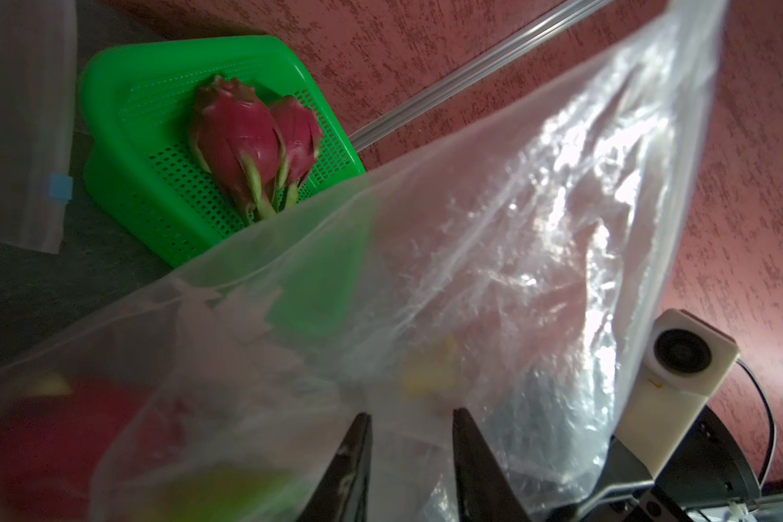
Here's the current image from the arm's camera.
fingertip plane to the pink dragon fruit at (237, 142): 25.9 cm
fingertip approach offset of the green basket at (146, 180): 12.6 cm
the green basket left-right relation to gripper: left
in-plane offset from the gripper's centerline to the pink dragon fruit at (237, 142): left 18.2 cm and up 5.0 cm
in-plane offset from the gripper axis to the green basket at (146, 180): left 17.0 cm and up 4.5 cm
